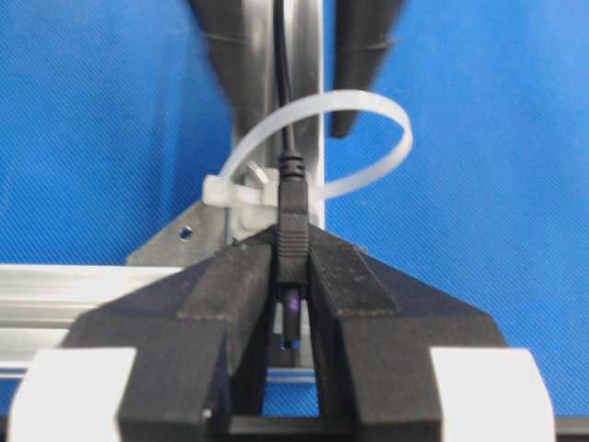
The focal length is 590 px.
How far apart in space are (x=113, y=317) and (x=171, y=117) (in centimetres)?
15.3

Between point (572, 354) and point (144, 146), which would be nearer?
point (572, 354)

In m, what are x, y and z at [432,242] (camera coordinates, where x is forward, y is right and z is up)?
(0.204, 0.051, -0.009)

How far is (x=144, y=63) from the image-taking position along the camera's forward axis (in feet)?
0.749

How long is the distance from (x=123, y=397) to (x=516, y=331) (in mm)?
162

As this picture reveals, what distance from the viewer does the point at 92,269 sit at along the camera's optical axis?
16.7 centimetres

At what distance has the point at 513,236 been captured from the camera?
20.7cm

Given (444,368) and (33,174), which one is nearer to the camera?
(444,368)

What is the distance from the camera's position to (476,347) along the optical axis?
0.069m

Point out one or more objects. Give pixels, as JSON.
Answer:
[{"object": "wire", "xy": [284, 102]}]

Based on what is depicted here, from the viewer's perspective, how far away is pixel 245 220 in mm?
171

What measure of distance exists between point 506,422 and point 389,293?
0.031 meters

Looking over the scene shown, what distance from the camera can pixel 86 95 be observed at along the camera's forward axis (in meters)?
0.221

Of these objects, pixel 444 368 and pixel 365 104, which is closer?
pixel 444 368

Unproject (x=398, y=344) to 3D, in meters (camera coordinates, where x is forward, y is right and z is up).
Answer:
(0.071, 0.014, -0.015)

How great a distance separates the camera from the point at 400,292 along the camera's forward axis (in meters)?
0.090

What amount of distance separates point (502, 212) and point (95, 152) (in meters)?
0.149

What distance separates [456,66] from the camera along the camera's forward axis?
0.234 meters
